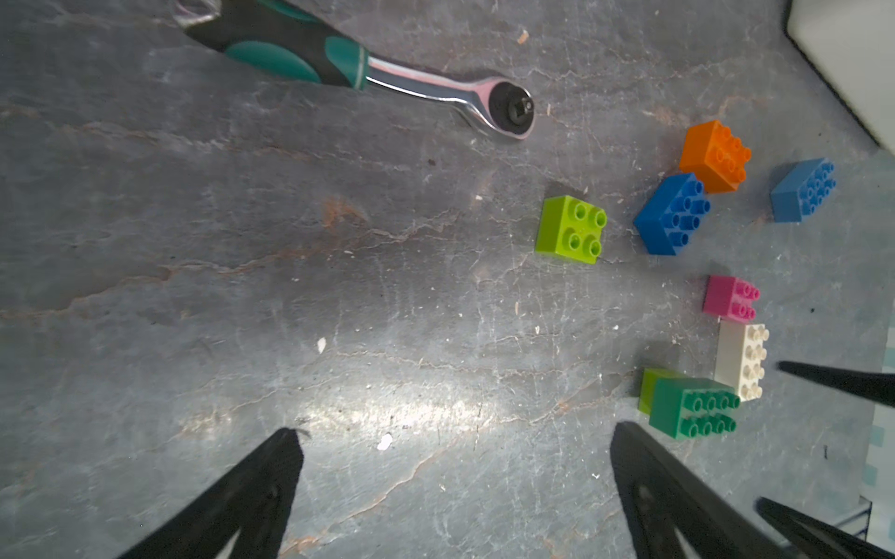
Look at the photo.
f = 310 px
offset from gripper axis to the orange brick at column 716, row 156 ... 0.189 m right and 0.056 m up
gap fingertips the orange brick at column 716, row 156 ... 0.262 m
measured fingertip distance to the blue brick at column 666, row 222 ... 0.205 m
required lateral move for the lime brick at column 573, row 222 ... right
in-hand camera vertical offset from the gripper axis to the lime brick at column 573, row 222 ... 0.031 m up
